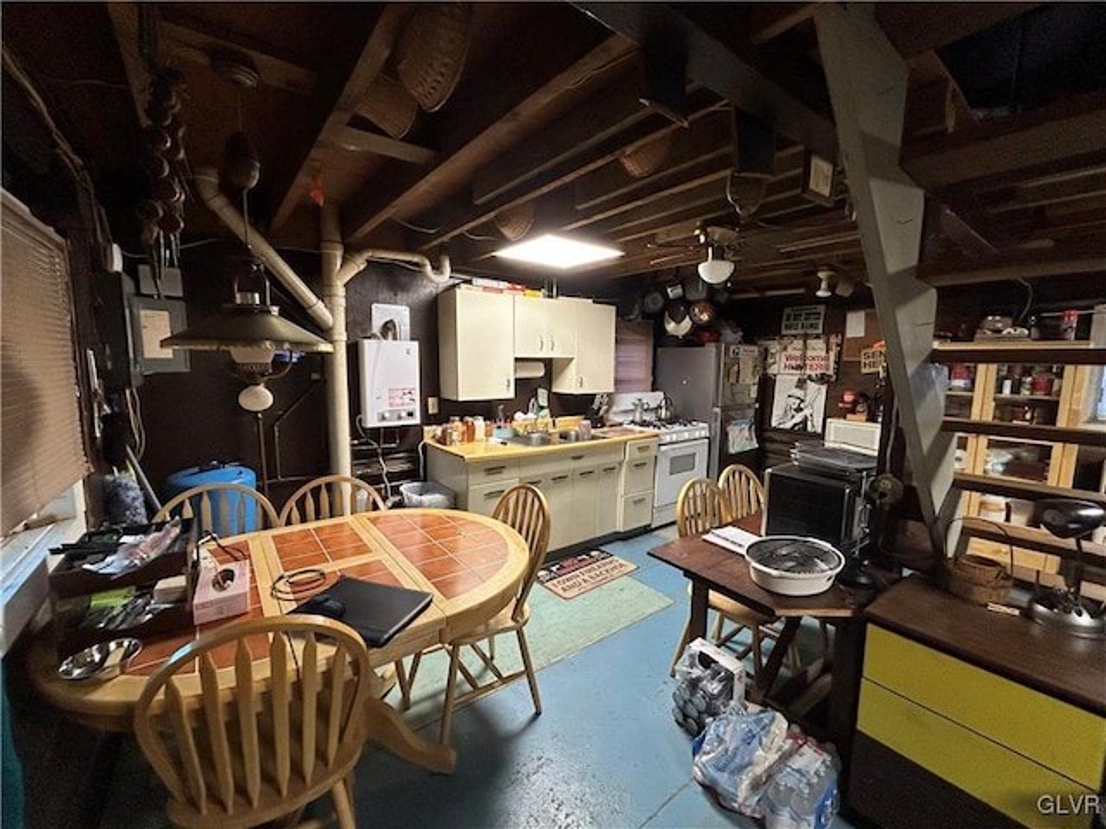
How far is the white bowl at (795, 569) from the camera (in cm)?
168.1
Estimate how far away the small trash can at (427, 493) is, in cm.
311.5
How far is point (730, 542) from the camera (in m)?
2.062
